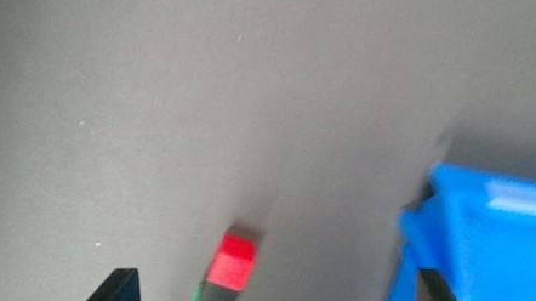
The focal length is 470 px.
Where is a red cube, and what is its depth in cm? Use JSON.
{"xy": [232, 265], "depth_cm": 43.8}
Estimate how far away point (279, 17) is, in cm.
40.7
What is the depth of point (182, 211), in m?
0.461
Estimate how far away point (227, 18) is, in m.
0.403
